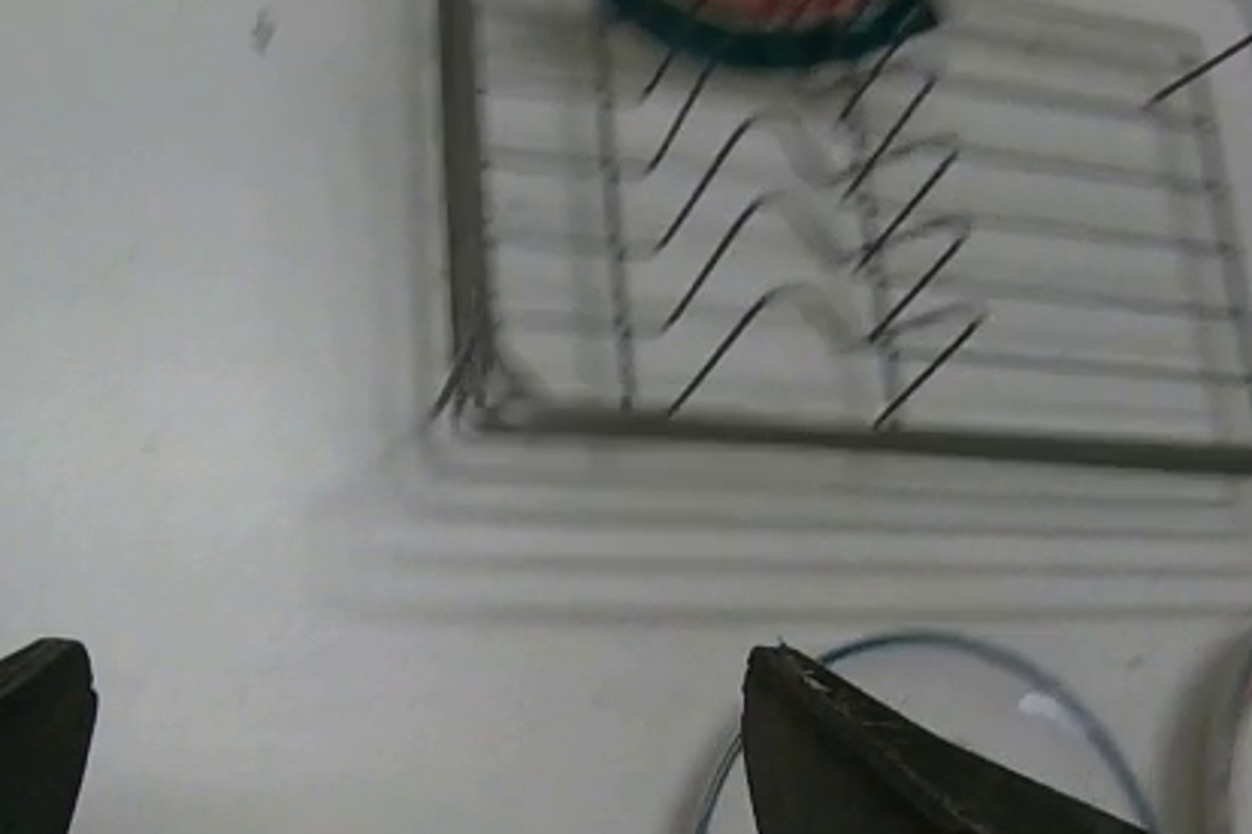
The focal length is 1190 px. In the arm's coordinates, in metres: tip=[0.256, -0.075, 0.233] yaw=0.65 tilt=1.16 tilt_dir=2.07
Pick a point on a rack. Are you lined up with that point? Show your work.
Rack: pixel (506, 391)
Where the gripper would land if lowered vertically: (194, 768)
Error right in the picture ≈ 0.100 m
Error up in the picture ≈ 0.132 m
Picture right, in the arm's axes = (cos(yaw), sin(yaw)) = (cos(0.65), sin(0.65)) = (0.796, 0.605)
Picture up, in the arm's axes = (-sin(yaw), cos(yaw)) = (-0.605, 0.796)
Move = error right · picture right + error up · picture up = 0.100 · (0.796, 0.605) + 0.132 · (-0.605, 0.796) = (0.000, 0.166) m
Goal = tip + move = (0.256, -0.075) + (0.000, 0.166) = (0.256, 0.091) m
Distance to move = √(0.000² + 0.166²) = 0.166 m
Lined up (within 0.02 m)? 0.166 ≥ 0.02, so no
